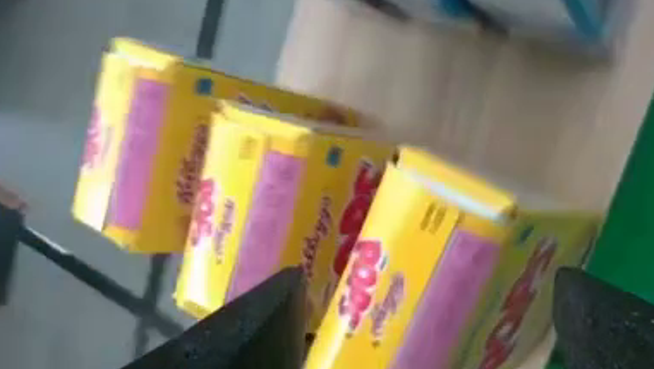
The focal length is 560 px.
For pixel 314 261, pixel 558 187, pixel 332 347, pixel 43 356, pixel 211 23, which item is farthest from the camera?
pixel 43 356

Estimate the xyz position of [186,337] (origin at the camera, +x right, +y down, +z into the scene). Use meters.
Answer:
(-0.019, 0.021, 0.077)

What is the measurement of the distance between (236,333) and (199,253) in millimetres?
109

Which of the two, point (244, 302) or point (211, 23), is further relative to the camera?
point (211, 23)

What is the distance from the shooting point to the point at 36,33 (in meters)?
2.18

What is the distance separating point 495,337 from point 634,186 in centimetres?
24.1

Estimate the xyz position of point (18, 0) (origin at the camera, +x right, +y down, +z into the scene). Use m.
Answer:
(-1.177, -0.704, 2.256)

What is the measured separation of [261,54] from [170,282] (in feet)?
2.37

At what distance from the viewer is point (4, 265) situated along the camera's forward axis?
2.24 metres

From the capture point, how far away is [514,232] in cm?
13.6

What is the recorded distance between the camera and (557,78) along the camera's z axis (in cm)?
24.0

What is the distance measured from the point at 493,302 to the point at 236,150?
8.9cm

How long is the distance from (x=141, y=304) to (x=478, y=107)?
169.8 cm

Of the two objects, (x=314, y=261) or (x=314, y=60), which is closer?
(x=314, y=261)

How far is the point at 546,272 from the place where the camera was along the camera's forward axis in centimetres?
18.1

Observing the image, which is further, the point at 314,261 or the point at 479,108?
the point at 479,108

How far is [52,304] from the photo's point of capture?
2.05 m

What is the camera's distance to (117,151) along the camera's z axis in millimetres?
207

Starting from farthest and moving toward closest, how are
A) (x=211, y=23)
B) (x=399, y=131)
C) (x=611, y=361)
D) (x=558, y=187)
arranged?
(x=211, y=23) > (x=399, y=131) > (x=558, y=187) > (x=611, y=361)

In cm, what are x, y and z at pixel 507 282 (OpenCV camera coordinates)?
(5.0, 2.7, 15.0)

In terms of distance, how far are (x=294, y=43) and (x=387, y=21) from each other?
59 mm

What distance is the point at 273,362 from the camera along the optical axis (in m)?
0.08

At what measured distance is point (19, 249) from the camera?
85.77 inches
